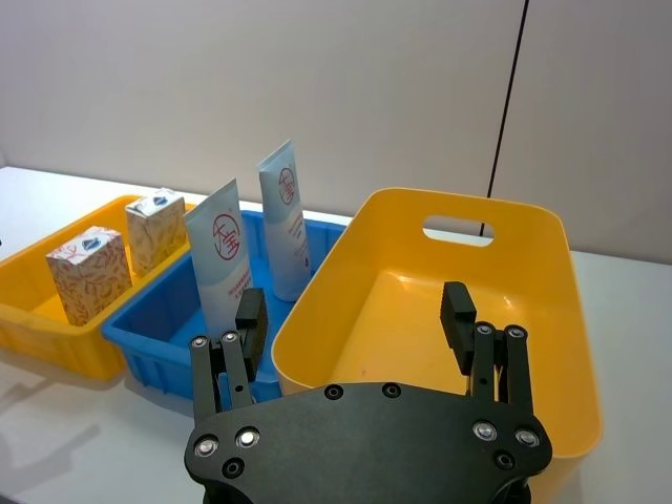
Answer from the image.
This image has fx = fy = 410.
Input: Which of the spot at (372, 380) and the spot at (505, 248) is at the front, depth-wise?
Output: The spot at (372, 380)
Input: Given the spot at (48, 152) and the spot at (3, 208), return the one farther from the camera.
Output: The spot at (48, 152)
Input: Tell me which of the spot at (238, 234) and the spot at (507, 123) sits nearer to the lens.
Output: The spot at (238, 234)
